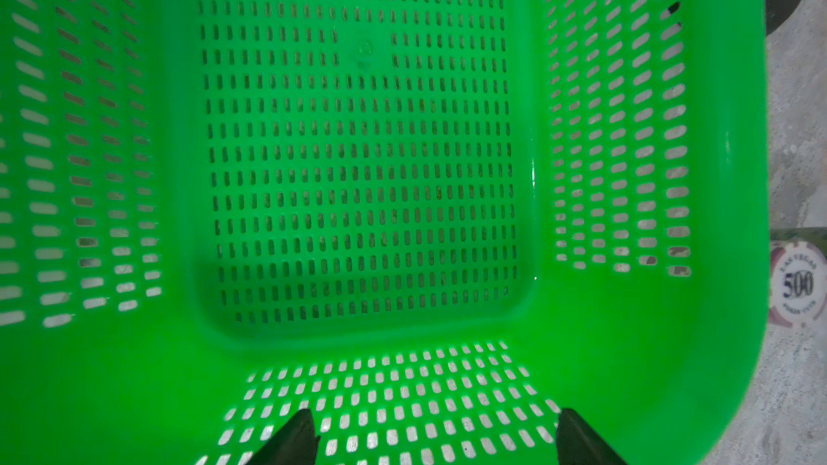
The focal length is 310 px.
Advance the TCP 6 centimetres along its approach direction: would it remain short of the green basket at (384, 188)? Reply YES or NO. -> YES
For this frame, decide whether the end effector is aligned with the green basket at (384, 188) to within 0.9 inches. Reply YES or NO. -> NO
